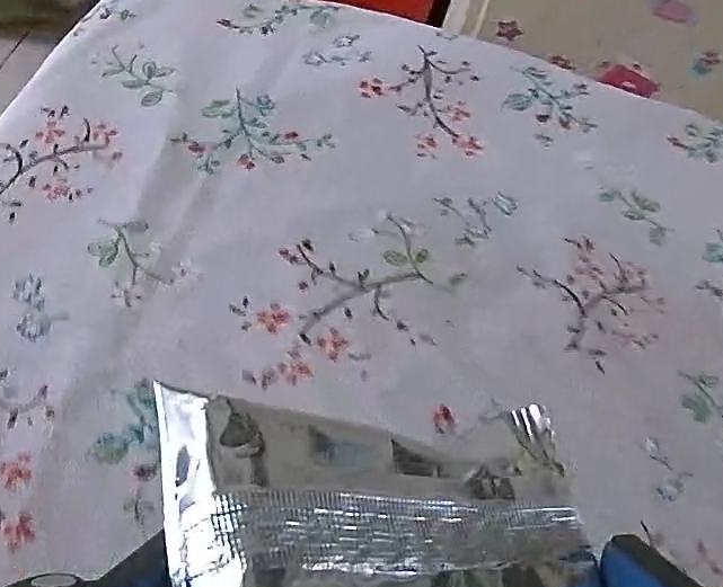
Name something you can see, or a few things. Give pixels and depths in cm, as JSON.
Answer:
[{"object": "silver foil snack packet", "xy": [389, 569], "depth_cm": 12.6}, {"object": "floral tablecloth", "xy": [389, 208], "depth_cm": 29.1}]

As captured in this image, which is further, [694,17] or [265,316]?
[694,17]

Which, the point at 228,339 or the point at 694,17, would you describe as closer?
the point at 228,339

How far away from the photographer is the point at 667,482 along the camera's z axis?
0.799 feet

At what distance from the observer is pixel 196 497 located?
5.03 inches

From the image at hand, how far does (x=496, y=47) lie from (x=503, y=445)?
24.8 cm

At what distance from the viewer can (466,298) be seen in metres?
0.273

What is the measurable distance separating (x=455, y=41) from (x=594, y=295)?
0.135 metres

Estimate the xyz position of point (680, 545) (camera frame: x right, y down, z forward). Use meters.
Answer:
(0.096, 0.075, 0.231)

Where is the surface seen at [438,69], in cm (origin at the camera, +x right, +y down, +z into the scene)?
(3.1, -9.3, 33.7)

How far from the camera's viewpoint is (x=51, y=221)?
0.862 feet

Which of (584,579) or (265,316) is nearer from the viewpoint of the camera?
(584,579)

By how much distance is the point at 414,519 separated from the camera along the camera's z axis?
0.133 m

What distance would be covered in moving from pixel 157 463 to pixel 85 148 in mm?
125

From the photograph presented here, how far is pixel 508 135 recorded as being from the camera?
1.077ft

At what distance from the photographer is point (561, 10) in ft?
1.128

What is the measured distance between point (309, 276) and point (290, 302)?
0.49 inches

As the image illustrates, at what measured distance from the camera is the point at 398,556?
0.128 metres
